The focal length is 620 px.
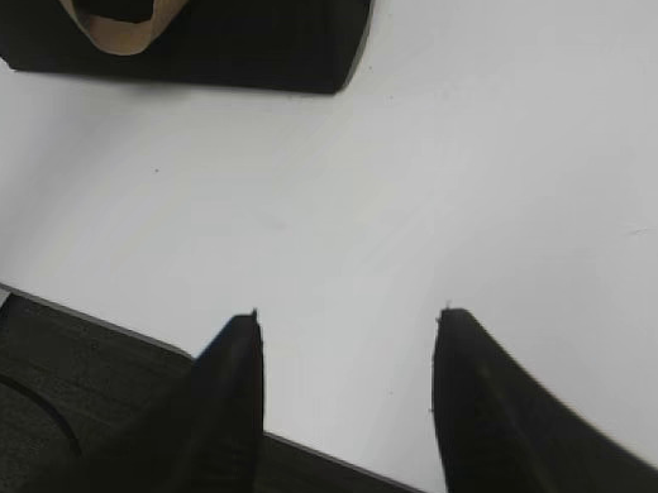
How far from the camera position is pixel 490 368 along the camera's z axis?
0.311 feet

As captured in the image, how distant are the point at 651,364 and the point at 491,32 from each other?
0.847ft

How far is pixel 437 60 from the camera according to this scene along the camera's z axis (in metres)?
0.447

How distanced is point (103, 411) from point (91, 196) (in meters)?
0.855

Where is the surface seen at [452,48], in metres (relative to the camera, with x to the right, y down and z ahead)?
(0.091, -0.145, 0.451)

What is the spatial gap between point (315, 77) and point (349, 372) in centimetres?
19.5

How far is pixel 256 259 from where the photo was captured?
1.284ft

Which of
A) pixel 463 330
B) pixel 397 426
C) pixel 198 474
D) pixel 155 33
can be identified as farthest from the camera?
pixel 155 33

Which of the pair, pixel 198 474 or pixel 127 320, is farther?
pixel 127 320

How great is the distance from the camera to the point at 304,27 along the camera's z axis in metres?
0.382

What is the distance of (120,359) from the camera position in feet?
3.965

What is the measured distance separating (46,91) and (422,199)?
0.287m

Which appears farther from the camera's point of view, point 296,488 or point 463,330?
point 296,488

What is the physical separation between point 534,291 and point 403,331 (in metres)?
0.082

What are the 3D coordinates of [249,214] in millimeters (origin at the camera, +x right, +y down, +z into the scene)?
(-51, -21, 406)

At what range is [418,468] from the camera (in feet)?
1.082

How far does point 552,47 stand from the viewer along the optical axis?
1.454 feet

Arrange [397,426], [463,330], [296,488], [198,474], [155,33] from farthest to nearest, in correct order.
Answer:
[296,488] > [155,33] > [397,426] > [463,330] > [198,474]

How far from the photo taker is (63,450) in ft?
3.821

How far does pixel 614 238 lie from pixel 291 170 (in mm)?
210

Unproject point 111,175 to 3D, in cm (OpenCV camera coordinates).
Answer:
(-14.7, -4.9, 42.9)

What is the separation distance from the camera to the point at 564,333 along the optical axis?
35.3cm

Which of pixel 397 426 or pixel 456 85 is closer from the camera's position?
pixel 397 426
